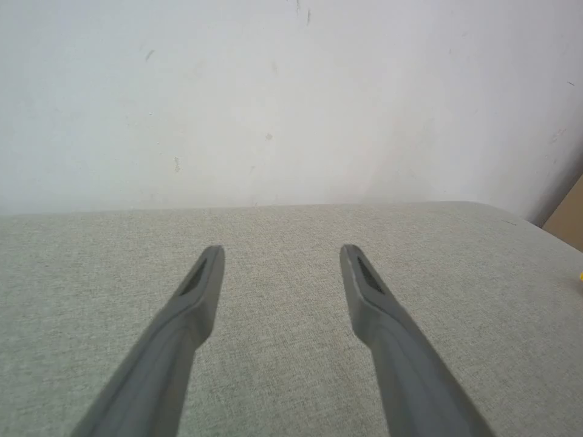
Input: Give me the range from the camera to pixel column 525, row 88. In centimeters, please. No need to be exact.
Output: 59
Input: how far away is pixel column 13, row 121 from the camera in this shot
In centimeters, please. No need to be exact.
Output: 31
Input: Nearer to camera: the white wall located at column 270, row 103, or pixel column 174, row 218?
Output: pixel column 174, row 218
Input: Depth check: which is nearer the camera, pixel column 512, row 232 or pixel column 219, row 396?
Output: pixel column 219, row 396
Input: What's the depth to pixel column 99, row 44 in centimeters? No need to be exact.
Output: 30
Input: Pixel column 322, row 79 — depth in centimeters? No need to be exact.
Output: 42
